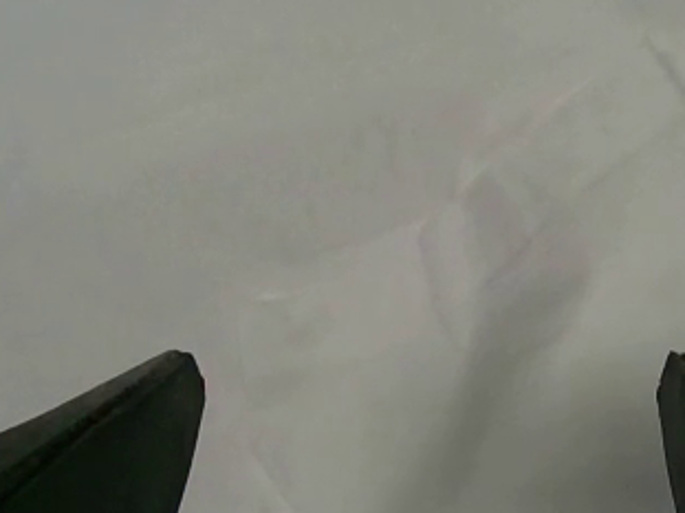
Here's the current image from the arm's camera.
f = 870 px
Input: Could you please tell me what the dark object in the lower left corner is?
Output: It is one of the gripper's fingers.
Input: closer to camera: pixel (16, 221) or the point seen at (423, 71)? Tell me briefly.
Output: The point seen at (423, 71) is the nearer one.
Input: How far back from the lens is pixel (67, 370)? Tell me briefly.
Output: Its depth is about 34.2 centimetres.
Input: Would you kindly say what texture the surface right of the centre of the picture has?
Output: Creased and wrinkled
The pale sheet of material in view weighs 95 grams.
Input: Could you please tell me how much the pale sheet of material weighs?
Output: The pale sheet of material weighs 95 grams.
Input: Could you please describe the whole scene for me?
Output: A pale, greyish-white sheet of material with creases and soft shadows fills nearly the whole view. Two dark gripper fingers come in at the lower left and lower right edges. Nothing is being held between them.
